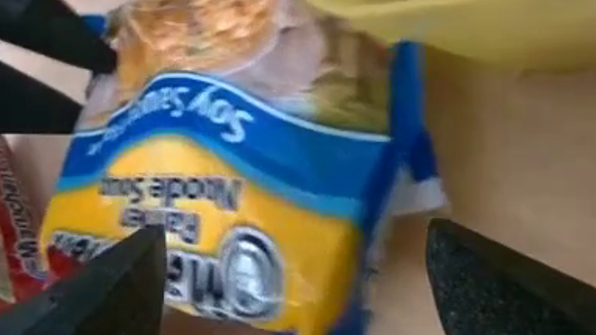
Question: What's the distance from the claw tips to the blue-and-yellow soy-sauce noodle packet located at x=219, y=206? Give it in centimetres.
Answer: 3.1

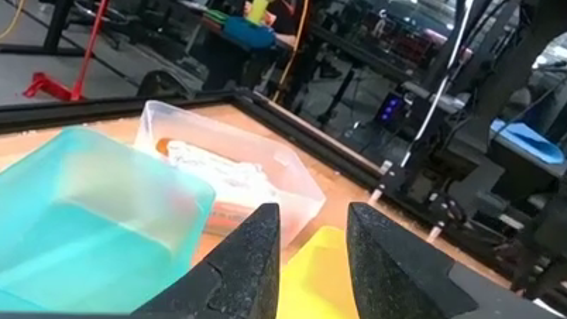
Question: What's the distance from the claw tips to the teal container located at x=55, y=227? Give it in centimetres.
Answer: 29.8

